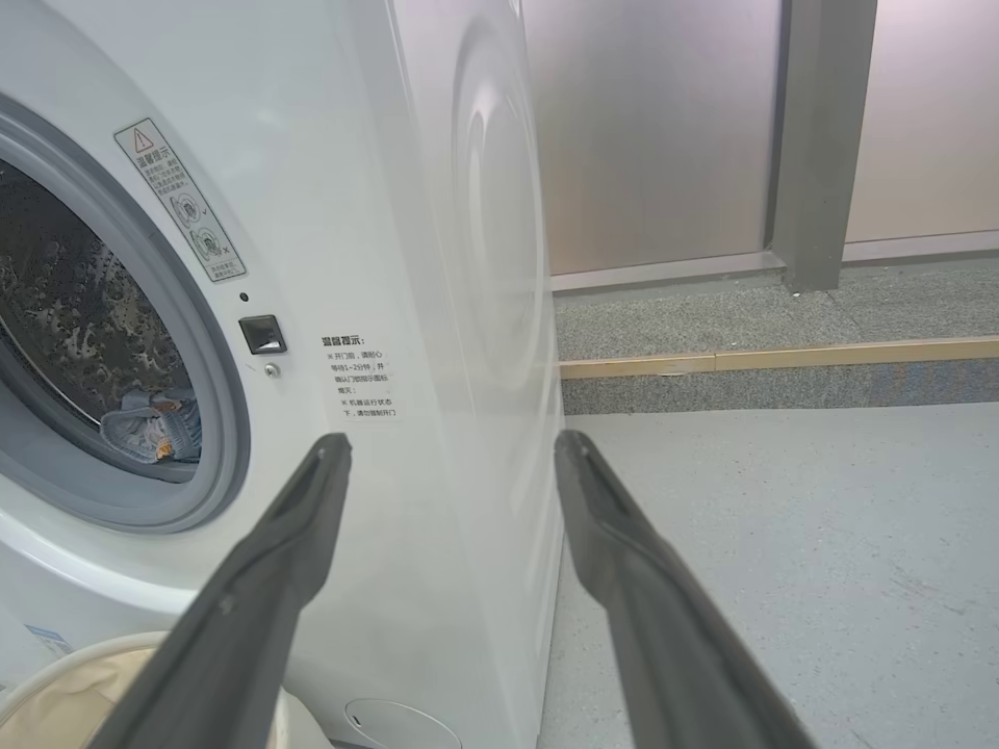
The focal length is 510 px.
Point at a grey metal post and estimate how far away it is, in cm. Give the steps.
Pixel: (827, 105)
Edges: (776, 139), (858, 148)
Size in pixels = sqrt((858 - 776)**2 + (148 - 139)**2) = 82 px
Real size ~ 15.2 cm
Distance from the camera = focal length * real size / size in pixels = 510 * 15.2 / 82 = 94.5 cm
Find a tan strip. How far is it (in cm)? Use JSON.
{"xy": [878, 352], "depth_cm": 81.5}
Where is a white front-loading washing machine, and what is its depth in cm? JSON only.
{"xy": [189, 196], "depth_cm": 25.7}
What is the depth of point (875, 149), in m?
0.960
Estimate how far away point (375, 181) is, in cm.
21.6
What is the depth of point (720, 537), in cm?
69.2
